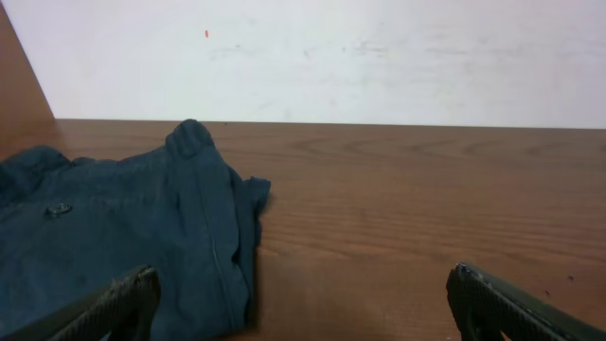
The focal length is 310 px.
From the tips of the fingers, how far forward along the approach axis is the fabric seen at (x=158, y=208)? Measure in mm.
165 millimetres ahead.
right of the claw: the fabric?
No
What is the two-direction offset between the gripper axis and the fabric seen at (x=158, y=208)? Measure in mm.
Move 134 millimetres left and 82 millimetres down.
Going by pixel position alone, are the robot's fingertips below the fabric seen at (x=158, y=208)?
Yes.
